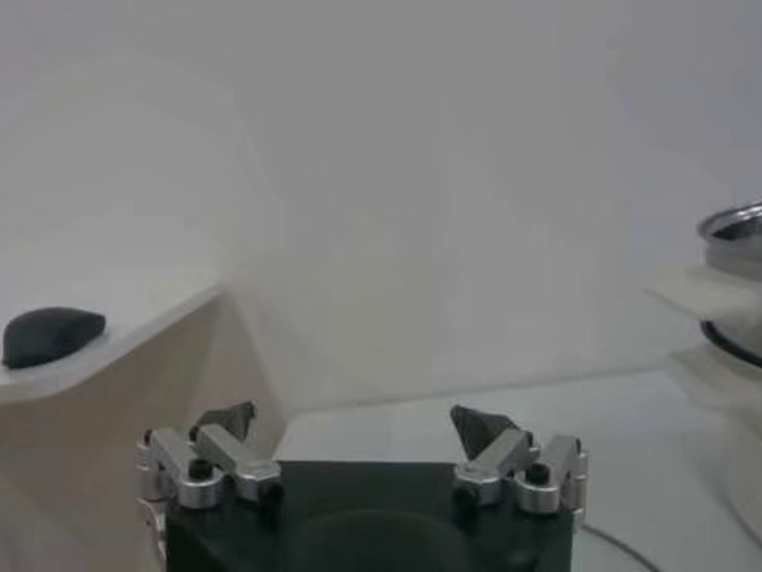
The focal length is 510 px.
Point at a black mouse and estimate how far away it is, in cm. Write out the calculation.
Position in the image: (47, 333)
Opposite edges: (3, 344), (104, 323)
Size in the image = sqrt((104 - 3)^2 + (344 - 323)^2) = 103 px
Physical size: about 8.6 cm
Depth = focal length * physical size / size in the image = 510 * 8.6 / 103 = 42.6 cm
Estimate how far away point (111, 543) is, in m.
0.830
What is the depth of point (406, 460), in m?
0.552
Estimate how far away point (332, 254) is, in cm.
66.5
